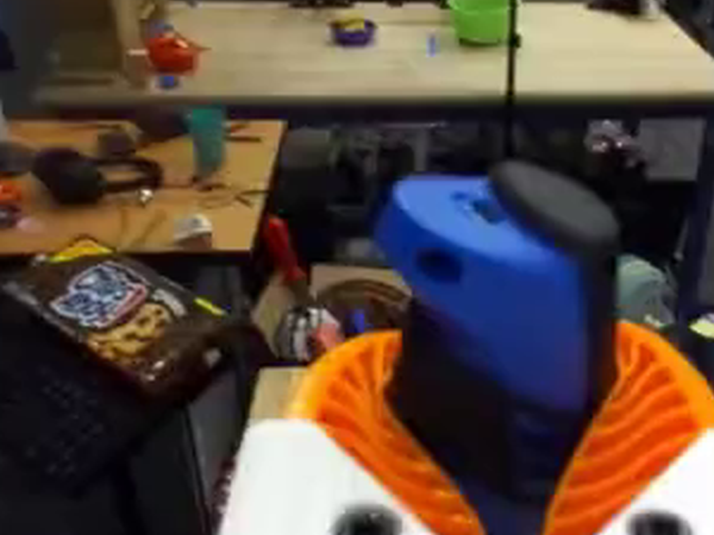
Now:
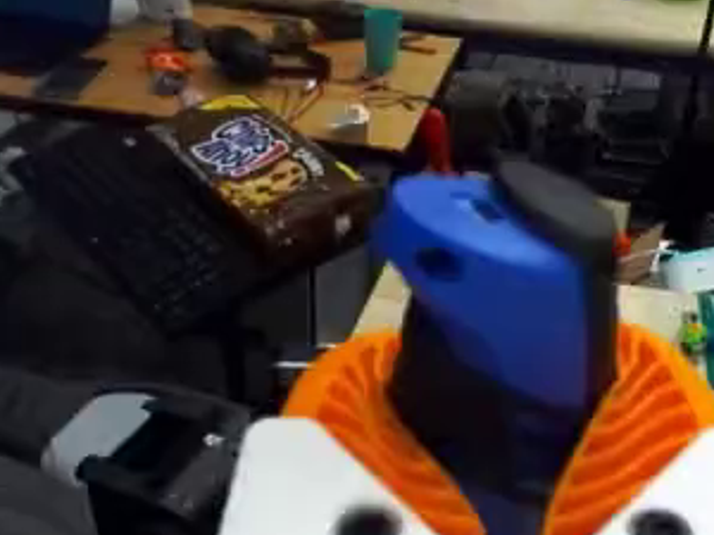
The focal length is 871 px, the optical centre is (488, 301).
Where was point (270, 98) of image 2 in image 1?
[109, 221]
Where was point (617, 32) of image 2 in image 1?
[428, 91]
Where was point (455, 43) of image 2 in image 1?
[279, 127]
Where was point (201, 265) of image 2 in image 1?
[84, 419]
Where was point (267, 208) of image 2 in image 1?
[140, 355]
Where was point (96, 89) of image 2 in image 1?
out of view
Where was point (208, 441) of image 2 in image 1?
out of view
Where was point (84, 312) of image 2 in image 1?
out of view
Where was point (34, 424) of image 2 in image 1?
out of view
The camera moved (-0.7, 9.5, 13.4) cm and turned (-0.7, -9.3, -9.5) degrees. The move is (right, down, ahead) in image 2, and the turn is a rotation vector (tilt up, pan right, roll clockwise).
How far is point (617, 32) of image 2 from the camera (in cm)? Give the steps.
In image 1: (428, 91)
Lens distortion: small
Corrected for the turn = (428, 91) rotated by (0.7, 9.3, 9.5) degrees = (606, 83)
Disparity in y = 83 - 32 = 51 px
Pixels from centre = 83 - 301 = -218 px
Depth = (focal length × move down - pixels from centre × move ahead) / disparity = (871 × 9.5 - (-218) × 13.4) / 51 = (8274.5 - (-2921.2)) / 51 = 11195.7 / 51 = 219.5 cm
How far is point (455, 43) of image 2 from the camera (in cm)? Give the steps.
In image 1: (279, 127)
Lens distortion: small
Corrected for the turn = (279, 127) rotated by (0.7, 9.3, 9.5) degrees = (455, 100)
Disparity in y = 100 - 43 = 57 px
Pixels from centre = 100 - 301 = -201 px
Depth = (focal length × move down - pixels from centre × move ahead) / disparity = (871 × 9.5 - (-201) × 13.4) / 57 = (8274.5 - (-2693.4)) / 57 = 10967.9 / 57 = 192.4 cm
